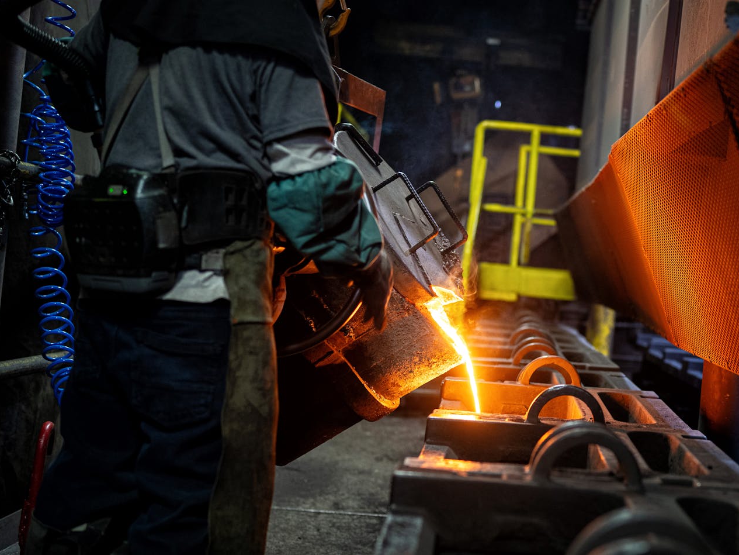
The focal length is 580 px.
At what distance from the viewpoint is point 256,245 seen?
1.29 metres

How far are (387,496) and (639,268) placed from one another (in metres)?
1.63

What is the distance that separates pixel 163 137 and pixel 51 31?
4.55 ft

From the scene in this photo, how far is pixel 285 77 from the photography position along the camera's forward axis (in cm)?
128

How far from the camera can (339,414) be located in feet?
6.75

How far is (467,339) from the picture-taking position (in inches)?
128

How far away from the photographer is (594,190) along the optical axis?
273 centimetres

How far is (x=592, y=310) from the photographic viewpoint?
500 centimetres

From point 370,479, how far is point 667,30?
2513 mm

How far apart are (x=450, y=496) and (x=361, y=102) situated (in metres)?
1.73

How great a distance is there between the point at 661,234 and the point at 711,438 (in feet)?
2.31

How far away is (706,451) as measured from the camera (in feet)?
4.33

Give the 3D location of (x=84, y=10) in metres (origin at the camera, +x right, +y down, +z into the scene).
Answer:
(-1.21, -1.13, 2.46)

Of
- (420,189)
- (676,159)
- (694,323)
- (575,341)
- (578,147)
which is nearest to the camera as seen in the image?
(676,159)

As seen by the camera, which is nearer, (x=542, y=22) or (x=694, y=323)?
(x=694, y=323)

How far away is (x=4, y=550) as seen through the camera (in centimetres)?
209

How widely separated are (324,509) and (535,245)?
175 inches

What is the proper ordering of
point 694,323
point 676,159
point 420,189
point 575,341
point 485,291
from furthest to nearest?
1. point 485,291
2. point 575,341
3. point 420,189
4. point 694,323
5. point 676,159

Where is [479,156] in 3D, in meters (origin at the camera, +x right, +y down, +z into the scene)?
(1.03, -1.13, 5.39)

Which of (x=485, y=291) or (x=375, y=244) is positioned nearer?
(x=375, y=244)

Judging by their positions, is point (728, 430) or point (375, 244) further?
point (728, 430)

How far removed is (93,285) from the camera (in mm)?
1304

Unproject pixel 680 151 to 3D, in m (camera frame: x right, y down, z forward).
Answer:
(0.80, -0.32, 1.48)
